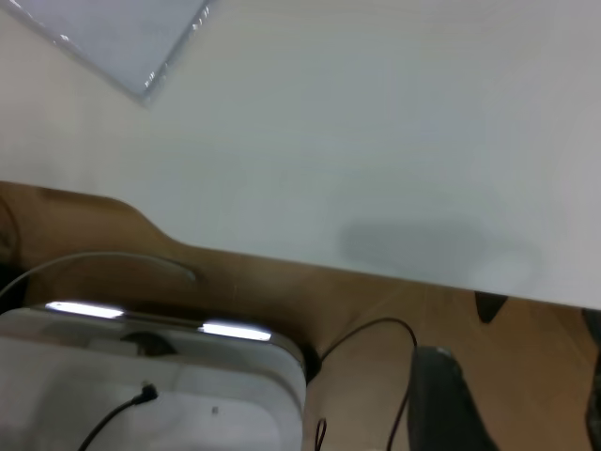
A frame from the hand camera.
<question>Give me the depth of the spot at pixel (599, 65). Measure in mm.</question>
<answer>401mm</answer>
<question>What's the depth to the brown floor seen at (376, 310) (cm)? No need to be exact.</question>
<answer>107cm</answer>
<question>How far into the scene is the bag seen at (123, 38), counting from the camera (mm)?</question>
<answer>410mm</answer>
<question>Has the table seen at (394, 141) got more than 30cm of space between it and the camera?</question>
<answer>Yes</answer>
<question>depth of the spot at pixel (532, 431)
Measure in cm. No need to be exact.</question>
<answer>109cm</answer>
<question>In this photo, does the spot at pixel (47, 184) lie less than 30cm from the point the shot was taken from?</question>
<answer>No</answer>
